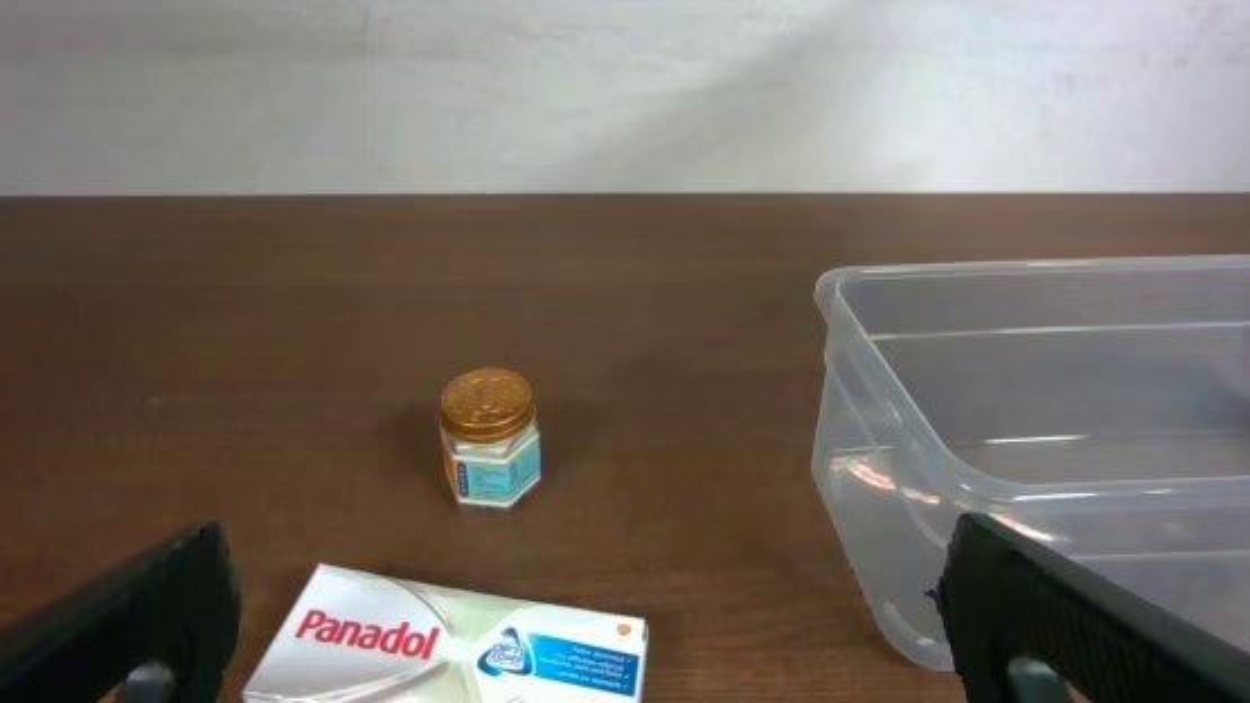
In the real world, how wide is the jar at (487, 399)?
4.1 centimeters
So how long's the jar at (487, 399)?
6.0 centimeters
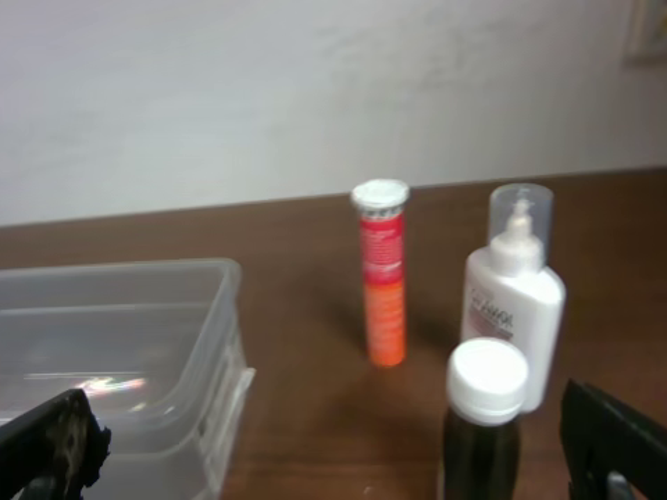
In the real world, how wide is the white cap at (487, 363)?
2.8 centimeters
